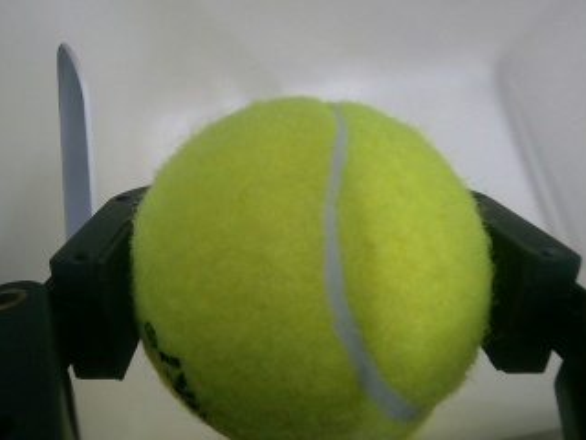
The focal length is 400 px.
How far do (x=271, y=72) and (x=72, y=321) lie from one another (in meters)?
0.20

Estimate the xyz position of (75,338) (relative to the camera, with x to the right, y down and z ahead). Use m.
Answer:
(-0.041, 0.022, 0.072)

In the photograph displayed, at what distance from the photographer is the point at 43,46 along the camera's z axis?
0.12 metres

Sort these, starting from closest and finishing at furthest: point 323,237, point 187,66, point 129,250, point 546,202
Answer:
point 323,237 → point 129,250 → point 187,66 → point 546,202

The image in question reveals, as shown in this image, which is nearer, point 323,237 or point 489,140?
point 323,237

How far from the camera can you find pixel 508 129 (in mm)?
264

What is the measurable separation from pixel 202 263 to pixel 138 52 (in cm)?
15.7

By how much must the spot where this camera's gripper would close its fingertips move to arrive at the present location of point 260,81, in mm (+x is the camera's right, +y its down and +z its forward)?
(-21, -90, 127)

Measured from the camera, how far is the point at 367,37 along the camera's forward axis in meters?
0.23

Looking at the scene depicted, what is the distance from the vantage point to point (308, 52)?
23.0 centimetres

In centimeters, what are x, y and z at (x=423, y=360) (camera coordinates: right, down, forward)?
(1.9, 2.1, 6.0)

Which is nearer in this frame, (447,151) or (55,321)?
(55,321)

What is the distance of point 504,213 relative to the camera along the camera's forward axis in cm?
9.3

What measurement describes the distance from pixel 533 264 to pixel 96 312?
8.0 centimetres

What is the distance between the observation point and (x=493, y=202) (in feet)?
0.32

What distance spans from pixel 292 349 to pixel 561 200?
25.1 centimetres

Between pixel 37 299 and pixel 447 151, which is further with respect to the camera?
pixel 447 151

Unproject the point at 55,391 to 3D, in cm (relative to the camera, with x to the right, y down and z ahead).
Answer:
(-3.1, 2.2, 5.0)

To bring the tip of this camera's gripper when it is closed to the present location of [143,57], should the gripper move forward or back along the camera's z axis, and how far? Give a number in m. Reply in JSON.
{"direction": "forward", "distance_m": 0.071}

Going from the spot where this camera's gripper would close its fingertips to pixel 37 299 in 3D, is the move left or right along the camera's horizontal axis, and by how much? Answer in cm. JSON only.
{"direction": "left", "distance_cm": 4.5}

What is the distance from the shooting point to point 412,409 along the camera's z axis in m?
0.06

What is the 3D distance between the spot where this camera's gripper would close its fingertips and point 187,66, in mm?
144

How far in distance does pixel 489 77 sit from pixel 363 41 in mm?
96

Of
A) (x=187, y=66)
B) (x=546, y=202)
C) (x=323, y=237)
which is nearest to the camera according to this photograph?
(x=323, y=237)

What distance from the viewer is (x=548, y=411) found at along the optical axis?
211 mm

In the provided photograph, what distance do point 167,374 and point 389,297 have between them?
0.125 feet

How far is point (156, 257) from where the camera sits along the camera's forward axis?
0.210 feet
